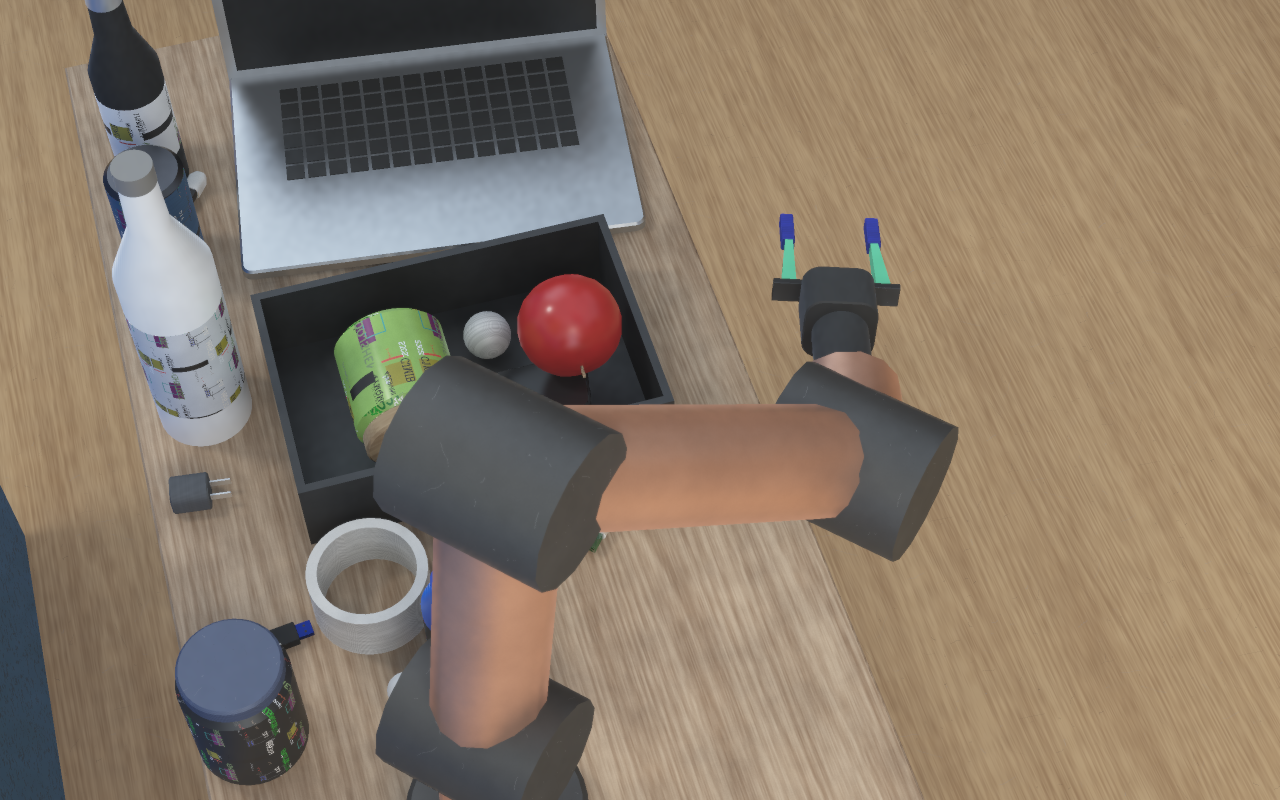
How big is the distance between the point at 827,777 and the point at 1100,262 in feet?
4.652

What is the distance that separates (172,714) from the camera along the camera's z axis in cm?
235.2

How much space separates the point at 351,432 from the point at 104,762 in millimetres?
851

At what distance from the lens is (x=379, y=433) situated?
1.549m

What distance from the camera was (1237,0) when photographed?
9.923 ft

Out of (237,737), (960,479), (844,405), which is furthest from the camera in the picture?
(960,479)

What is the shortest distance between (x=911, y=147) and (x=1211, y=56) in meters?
0.486

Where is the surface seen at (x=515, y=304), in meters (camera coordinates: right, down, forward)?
(-0.107, -0.082, 1.736)

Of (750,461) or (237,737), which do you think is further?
(237,737)

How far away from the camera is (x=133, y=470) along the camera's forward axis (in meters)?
2.546

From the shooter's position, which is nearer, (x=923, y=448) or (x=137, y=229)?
(x=923, y=448)

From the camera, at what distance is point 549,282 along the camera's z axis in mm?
1609

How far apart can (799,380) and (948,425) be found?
0.335 ft

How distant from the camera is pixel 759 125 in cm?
288.1

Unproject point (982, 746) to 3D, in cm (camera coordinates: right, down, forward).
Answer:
(39.4, 39.9, 232.9)

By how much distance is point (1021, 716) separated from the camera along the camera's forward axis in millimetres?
2350

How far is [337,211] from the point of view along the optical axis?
1784mm
